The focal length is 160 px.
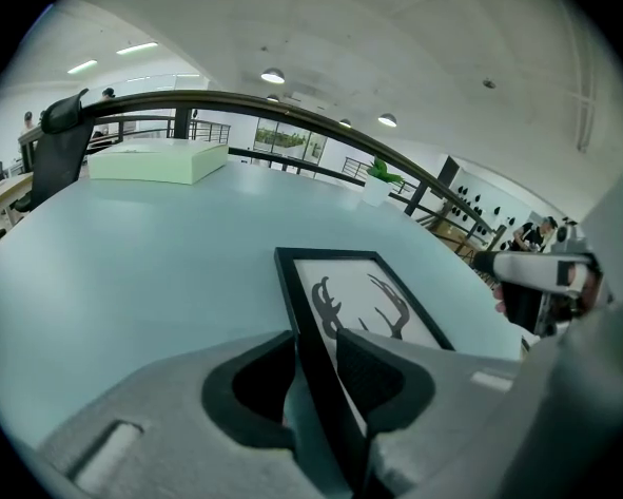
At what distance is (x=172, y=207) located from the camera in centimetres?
18.7

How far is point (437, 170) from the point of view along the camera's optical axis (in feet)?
10.139

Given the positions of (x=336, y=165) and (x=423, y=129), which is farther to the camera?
(x=336, y=165)

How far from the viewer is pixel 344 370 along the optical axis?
0.091m

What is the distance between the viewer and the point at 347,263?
18.9 cm

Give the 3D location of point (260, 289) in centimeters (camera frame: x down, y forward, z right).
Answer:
(3.5, 13.3, -4.4)

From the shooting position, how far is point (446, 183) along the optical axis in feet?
11.626

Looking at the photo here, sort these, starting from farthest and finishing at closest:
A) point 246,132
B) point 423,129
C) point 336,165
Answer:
point 336,165, point 246,132, point 423,129

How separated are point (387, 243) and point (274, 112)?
2.134 feet

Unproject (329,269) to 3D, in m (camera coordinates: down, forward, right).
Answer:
(0.021, 0.168, 0.019)

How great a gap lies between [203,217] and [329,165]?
636.1cm

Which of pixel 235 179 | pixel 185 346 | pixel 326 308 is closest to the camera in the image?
pixel 185 346

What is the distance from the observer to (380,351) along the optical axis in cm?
6.6

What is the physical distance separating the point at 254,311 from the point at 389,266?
0.658 ft

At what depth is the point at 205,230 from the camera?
0.172m

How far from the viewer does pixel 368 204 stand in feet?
1.788

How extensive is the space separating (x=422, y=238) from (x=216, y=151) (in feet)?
2.077

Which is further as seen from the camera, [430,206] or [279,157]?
[430,206]

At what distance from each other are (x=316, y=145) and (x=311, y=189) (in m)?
6.114

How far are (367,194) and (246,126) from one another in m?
6.069

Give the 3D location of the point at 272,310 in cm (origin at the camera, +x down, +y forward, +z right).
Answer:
(4.9, 12.0, -3.1)

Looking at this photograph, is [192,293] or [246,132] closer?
[192,293]

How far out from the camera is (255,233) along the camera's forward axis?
0.647ft
